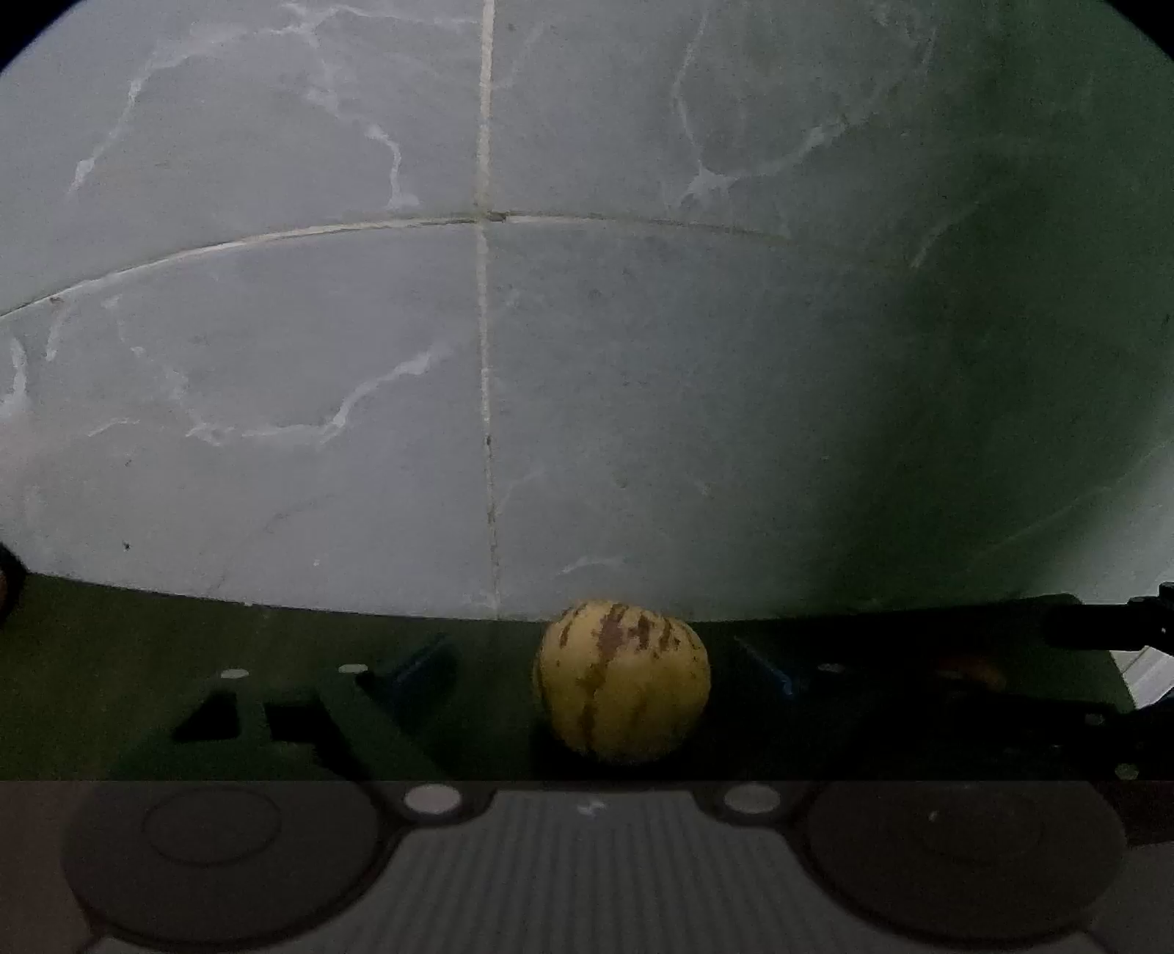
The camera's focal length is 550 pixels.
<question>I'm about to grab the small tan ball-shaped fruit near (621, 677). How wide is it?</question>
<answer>0.048 metres</answer>
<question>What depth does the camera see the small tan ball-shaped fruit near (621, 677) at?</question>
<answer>0.133 metres</answer>
